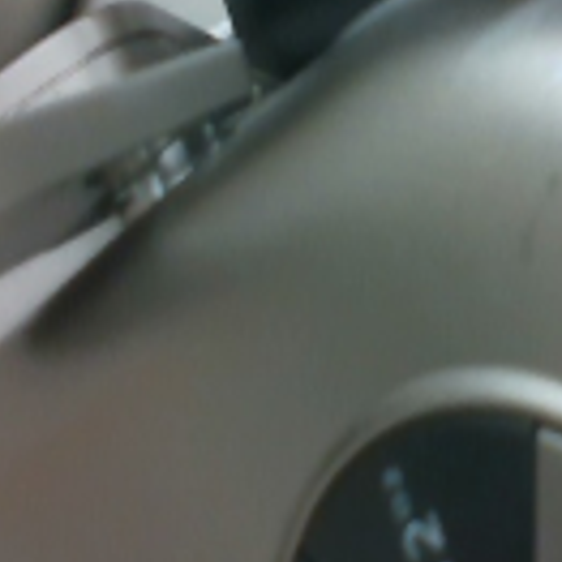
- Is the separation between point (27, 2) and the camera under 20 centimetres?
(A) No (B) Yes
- (A)
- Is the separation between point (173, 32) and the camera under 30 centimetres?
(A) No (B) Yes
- (B)
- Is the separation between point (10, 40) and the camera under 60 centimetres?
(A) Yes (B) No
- (A)
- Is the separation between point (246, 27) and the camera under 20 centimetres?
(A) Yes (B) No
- (B)
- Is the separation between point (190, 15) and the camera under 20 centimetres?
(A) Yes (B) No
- (B)
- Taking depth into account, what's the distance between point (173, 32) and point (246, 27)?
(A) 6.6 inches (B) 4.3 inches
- (A)
